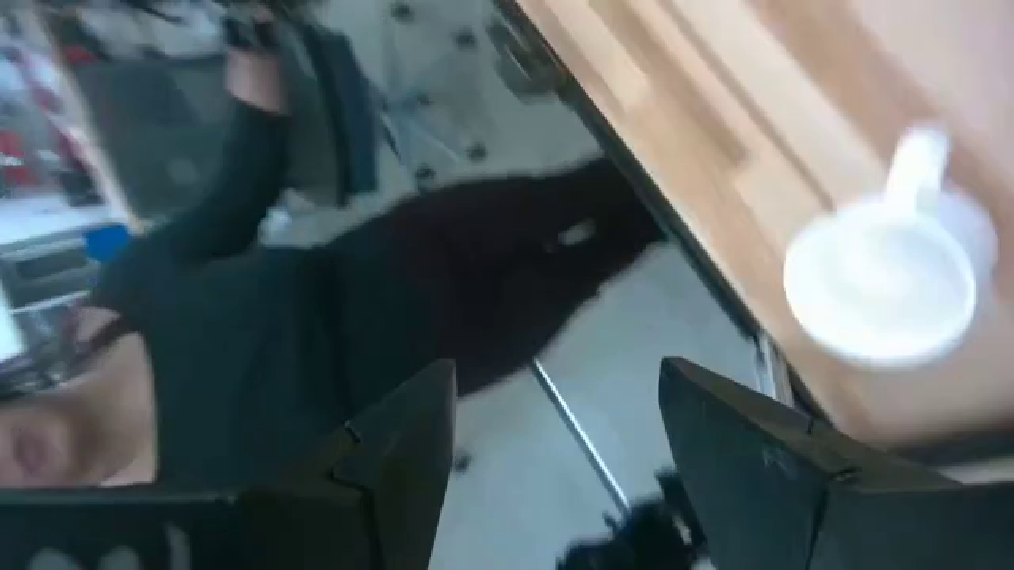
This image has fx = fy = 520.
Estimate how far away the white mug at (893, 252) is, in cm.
30.4
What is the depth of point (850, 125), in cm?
32.9
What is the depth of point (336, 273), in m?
0.576
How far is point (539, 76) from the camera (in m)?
0.478
